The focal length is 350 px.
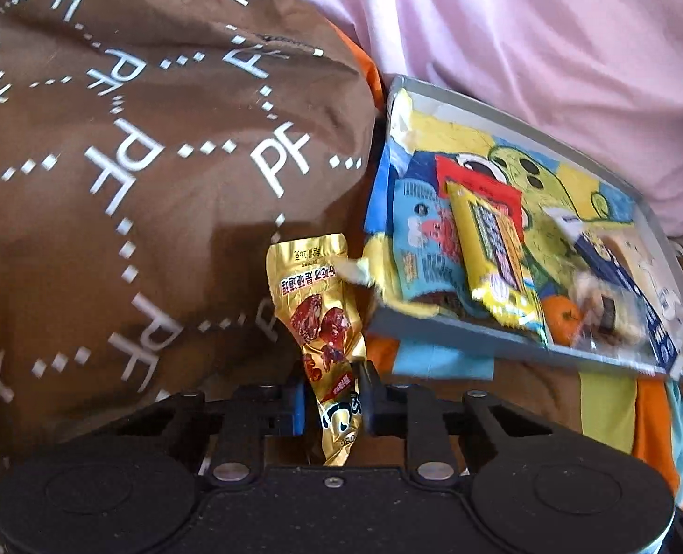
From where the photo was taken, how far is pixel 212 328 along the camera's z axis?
0.429 ft

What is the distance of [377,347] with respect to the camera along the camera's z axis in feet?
0.614

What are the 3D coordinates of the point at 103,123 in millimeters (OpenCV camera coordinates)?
(-93, -61, 104)

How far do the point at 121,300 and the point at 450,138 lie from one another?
0.969 feet

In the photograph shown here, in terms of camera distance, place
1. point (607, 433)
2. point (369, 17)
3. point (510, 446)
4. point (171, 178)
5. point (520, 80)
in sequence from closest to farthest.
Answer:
1. point (510, 446)
2. point (171, 178)
3. point (607, 433)
4. point (369, 17)
5. point (520, 80)

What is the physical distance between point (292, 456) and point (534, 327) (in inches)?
4.88

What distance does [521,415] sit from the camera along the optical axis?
79 millimetres

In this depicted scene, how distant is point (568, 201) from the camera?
29.4 centimetres

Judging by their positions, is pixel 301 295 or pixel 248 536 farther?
pixel 301 295

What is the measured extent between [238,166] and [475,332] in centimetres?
12.6

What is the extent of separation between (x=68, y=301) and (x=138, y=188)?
0.047 metres

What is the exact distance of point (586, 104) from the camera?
0.270 metres

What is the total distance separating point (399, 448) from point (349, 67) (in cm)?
19.0

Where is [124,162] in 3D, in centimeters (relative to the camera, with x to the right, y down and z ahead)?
(-7.8, -4.3, 10.5)

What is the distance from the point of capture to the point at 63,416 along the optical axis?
0.084 metres

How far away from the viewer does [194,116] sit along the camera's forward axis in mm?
126

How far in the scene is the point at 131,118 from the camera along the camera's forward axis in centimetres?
11.1

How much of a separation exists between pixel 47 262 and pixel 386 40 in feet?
1.002

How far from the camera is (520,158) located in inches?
12.07

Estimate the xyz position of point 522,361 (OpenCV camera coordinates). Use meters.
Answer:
(0.106, 0.048, 0.181)

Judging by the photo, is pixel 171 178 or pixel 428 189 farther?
pixel 428 189

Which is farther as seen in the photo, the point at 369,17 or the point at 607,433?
the point at 369,17

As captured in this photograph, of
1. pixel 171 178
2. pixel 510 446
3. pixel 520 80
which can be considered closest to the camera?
pixel 510 446
